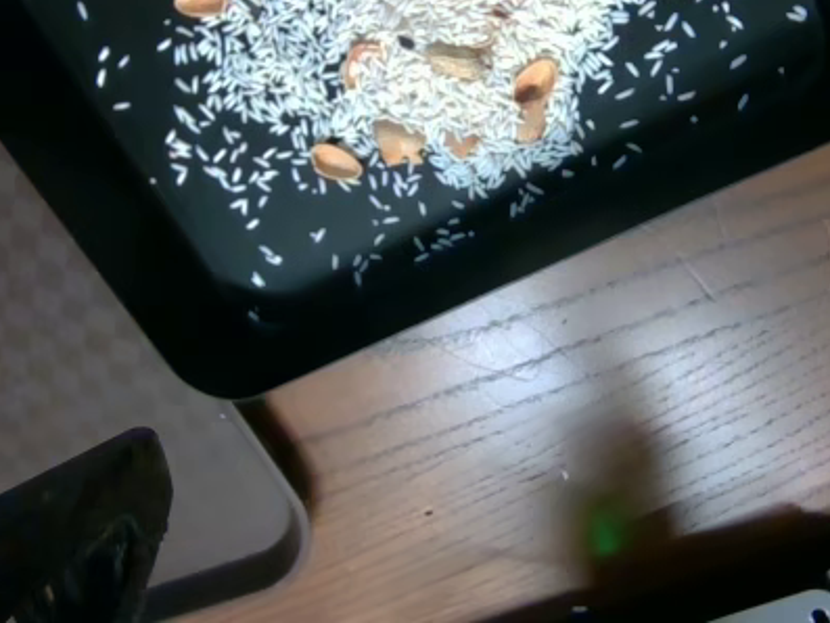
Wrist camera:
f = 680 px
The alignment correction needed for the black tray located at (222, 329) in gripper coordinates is 11 cm to the left and 8 cm down.
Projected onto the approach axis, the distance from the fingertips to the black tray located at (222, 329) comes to 17 cm.
